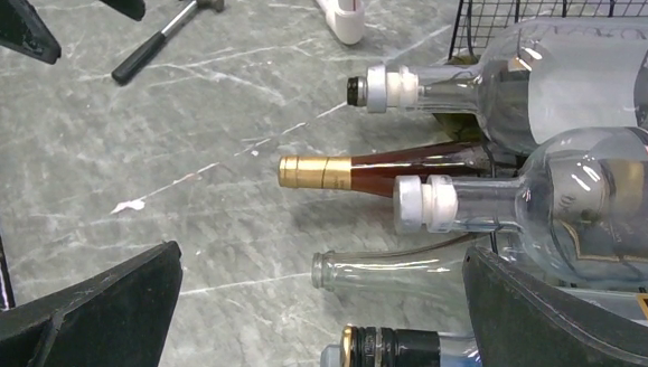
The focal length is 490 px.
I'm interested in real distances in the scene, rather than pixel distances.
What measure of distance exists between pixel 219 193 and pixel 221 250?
62 mm

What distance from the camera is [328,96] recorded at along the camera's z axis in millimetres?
538

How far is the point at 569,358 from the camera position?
0.253 ft

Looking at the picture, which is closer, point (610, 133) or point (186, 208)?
point (610, 133)

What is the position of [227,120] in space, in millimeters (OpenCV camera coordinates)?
(-104, -68, 529)

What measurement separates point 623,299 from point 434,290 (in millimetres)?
160

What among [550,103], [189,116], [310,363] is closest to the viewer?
[550,103]

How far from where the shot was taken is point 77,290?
105mm

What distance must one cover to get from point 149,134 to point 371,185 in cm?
25.9

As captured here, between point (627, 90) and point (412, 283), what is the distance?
0.638 feet

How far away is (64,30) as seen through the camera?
0.626 metres

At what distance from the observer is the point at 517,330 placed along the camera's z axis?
0.330ft

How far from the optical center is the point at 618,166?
0.252 m

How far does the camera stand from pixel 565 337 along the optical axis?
0.078 metres

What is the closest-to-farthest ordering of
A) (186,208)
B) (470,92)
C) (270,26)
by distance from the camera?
1. (470,92)
2. (186,208)
3. (270,26)

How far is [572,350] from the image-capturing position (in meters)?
0.076

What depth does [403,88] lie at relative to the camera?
32.3 centimetres

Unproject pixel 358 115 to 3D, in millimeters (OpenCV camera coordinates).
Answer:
(37, -72, 522)

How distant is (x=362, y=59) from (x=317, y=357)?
336mm

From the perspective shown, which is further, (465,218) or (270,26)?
(270,26)

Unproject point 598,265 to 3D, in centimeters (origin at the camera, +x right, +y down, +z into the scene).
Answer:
(14.8, 4.4, 25.5)

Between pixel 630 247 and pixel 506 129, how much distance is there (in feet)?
0.355

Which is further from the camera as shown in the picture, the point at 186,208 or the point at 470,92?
the point at 186,208
